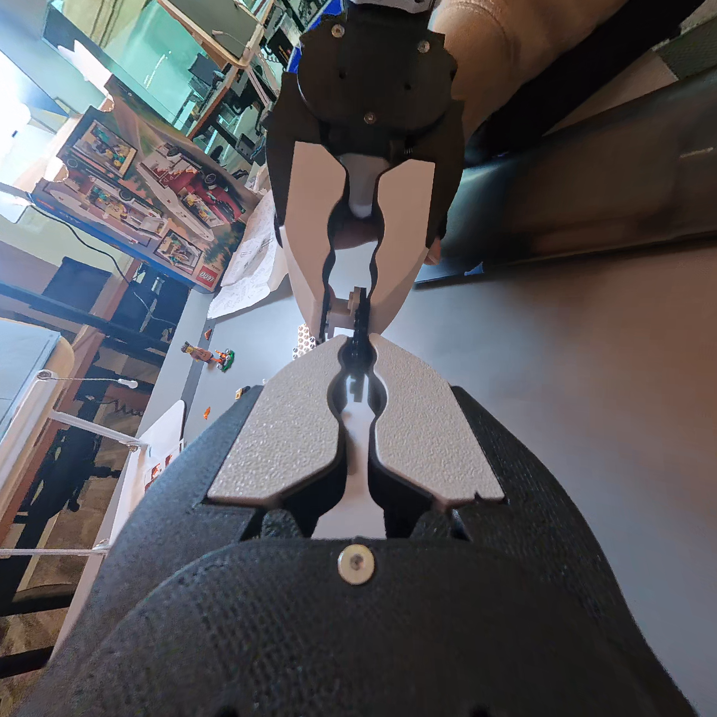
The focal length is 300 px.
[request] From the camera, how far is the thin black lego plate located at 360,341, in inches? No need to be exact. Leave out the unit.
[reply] 5
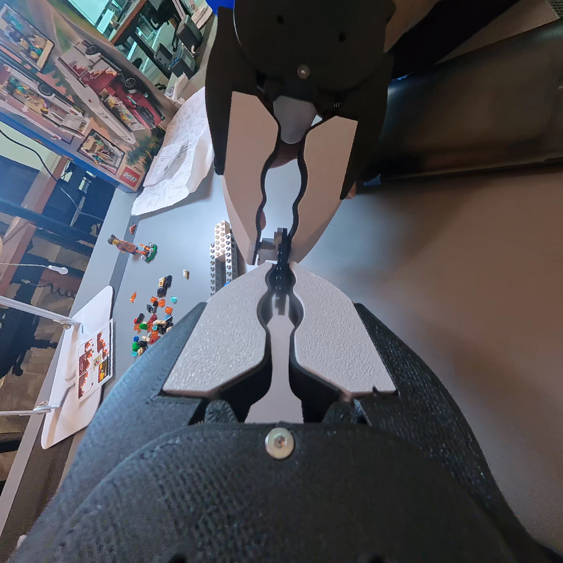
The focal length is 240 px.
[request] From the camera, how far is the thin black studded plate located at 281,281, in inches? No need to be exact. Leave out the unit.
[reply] 5
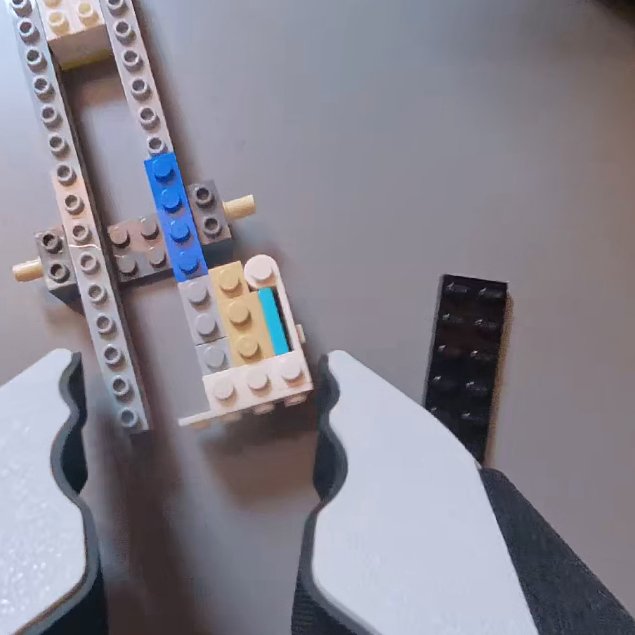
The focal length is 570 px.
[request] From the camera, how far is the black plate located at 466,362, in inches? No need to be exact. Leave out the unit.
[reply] 6
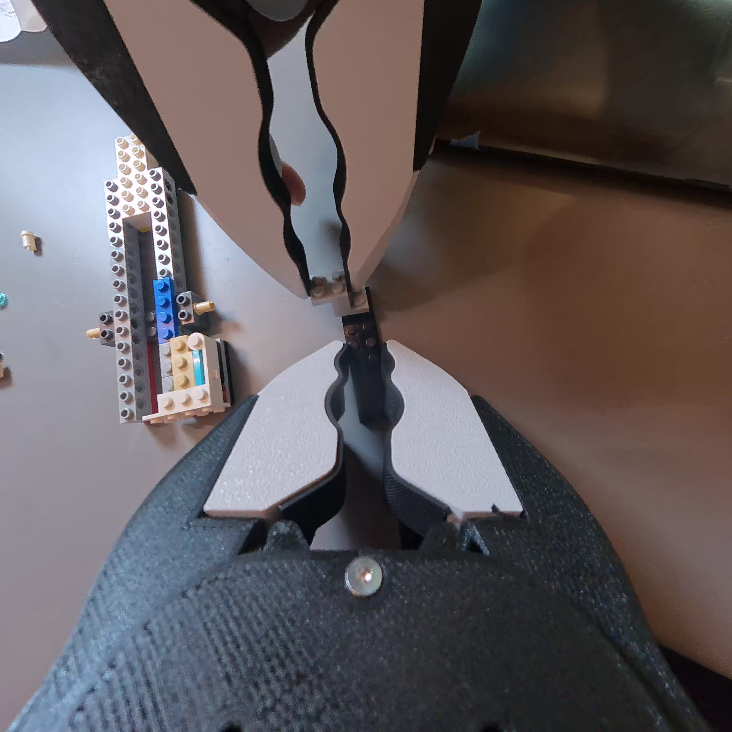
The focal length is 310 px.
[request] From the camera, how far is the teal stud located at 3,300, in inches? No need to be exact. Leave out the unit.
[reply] 7
